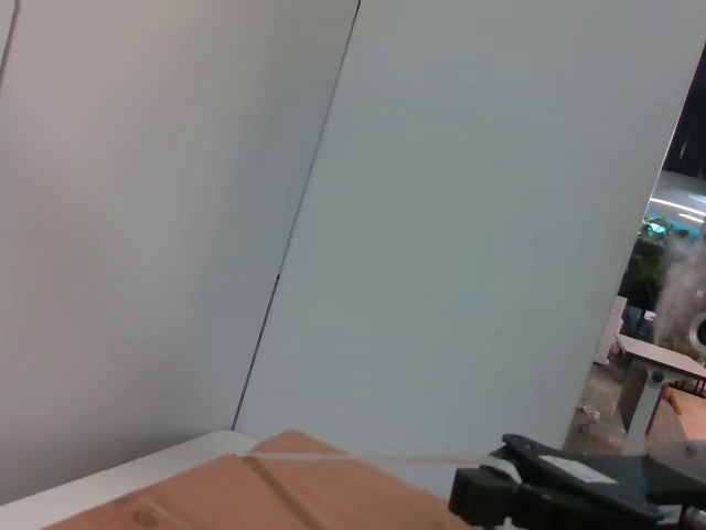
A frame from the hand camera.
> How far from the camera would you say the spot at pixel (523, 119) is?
The spot at pixel (523, 119) has a depth from the camera of 741 millimeters.
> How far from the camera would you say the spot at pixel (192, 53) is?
The spot at pixel (192, 53) has a depth from the camera of 672 millimeters.
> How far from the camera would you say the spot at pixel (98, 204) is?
The spot at pixel (98, 204) has a depth from the camera of 643 millimeters.
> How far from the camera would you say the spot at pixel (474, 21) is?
The spot at pixel (474, 21) has a depth from the camera of 761 millimeters.
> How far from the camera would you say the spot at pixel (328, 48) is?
The spot at pixel (328, 48) has a depth from the camera of 817 millimeters.
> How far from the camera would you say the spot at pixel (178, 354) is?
The spot at pixel (178, 354) has a depth from the camera of 796 millimeters.
